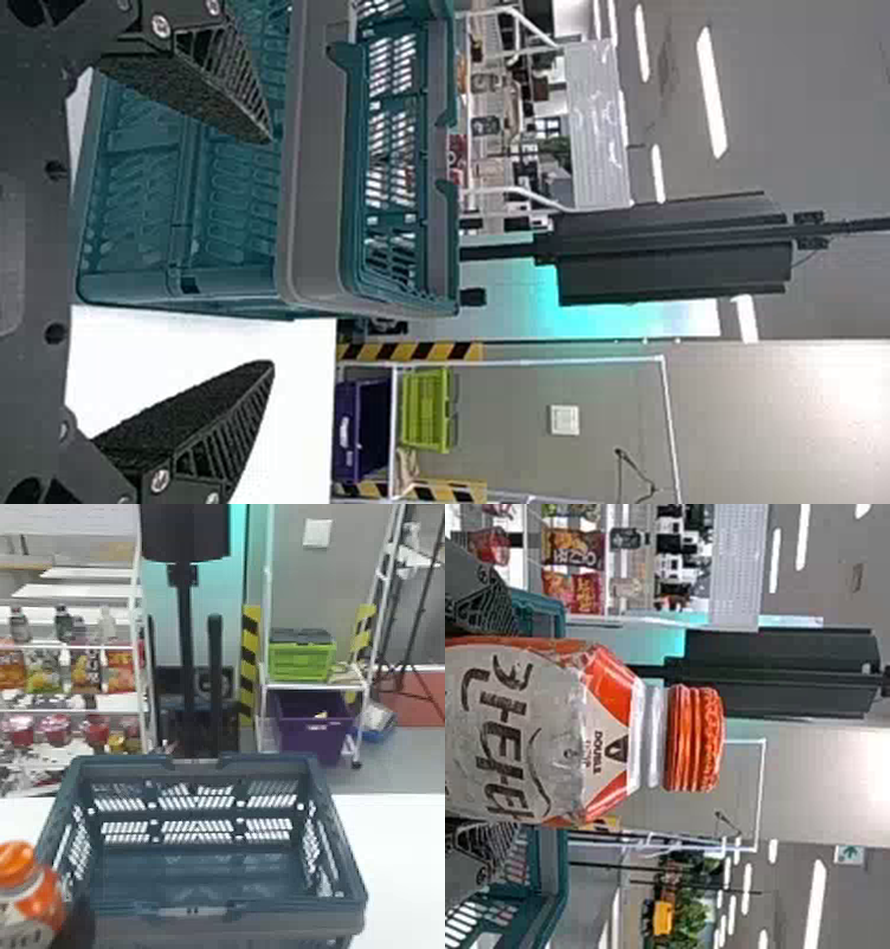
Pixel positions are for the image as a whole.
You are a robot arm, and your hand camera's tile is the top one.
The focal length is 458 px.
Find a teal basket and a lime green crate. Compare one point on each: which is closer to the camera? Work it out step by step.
Teal basket: at (320, 179), depth ≈ 30.6 cm
Lime green crate: at (420, 410), depth ≈ 194.1 cm
Compare the depths: 30.6 < 194.1
Closer: teal basket
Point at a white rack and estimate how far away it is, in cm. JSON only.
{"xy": [393, 446], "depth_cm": 184.2}
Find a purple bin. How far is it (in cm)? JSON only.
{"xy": [365, 427], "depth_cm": 194.9}
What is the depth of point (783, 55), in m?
3.246
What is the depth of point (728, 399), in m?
1.926
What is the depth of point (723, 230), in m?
1.383
